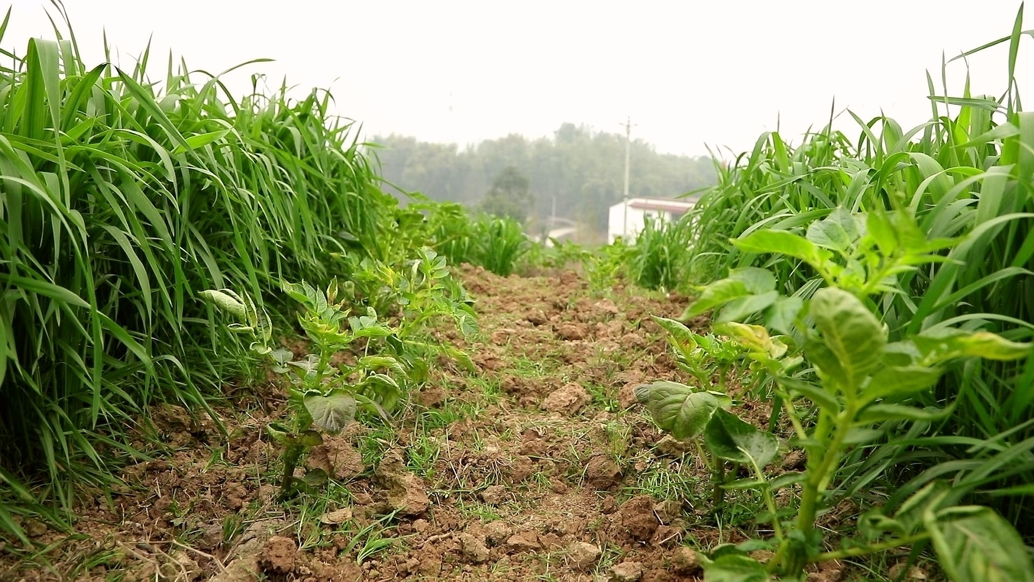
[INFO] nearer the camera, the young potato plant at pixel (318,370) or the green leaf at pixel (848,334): green leaf
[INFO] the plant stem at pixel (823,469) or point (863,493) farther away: point (863,493)
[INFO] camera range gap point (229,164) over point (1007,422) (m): 0.396
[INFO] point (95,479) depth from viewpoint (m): 0.855
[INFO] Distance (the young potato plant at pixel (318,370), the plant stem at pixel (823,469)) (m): 0.528
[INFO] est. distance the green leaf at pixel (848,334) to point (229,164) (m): 0.871
